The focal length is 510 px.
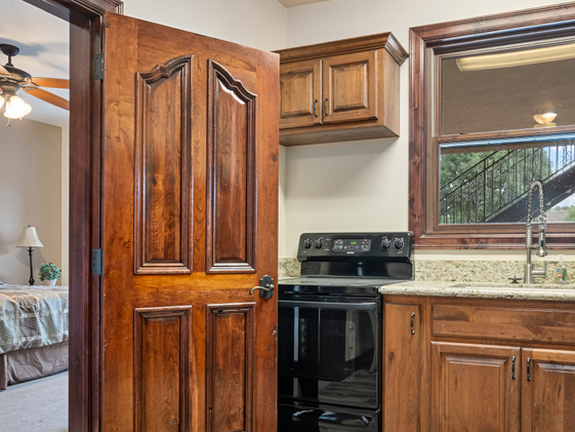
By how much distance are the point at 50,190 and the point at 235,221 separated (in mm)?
5966

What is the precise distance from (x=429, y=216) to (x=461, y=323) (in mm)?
951

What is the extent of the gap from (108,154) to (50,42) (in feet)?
11.0

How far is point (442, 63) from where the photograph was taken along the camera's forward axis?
3159mm

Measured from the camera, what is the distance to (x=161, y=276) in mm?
2223

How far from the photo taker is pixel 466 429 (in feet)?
7.23

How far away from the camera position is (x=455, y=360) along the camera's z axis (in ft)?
7.43

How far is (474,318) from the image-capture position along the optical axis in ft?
7.33

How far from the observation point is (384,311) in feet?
8.15

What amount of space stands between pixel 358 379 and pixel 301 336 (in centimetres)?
38

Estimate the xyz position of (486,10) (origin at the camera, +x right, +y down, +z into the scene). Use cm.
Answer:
(120, -122, 299)

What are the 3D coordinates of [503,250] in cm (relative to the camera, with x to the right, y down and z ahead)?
(127, 20, 279)

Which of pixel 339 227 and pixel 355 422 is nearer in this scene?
pixel 355 422

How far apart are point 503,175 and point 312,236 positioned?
127cm

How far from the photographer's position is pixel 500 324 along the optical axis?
2.17 m

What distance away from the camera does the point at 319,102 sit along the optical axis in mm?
3071

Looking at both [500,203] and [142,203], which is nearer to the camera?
[142,203]

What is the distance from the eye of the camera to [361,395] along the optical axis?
248cm

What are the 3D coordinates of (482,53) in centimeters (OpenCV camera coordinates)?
(120, -99, 304)

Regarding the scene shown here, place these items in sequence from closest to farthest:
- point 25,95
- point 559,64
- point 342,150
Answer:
point 559,64 → point 342,150 → point 25,95

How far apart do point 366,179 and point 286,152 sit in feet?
2.10

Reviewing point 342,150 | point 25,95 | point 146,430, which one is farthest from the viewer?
point 25,95
